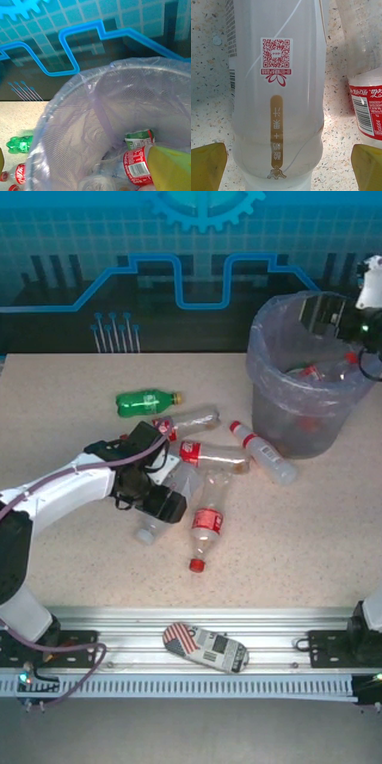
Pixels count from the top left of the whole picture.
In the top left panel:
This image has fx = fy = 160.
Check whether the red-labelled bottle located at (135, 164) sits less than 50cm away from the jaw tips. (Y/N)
Y
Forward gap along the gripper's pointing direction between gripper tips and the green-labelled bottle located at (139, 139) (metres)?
0.187m
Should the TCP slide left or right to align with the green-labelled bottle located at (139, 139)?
right
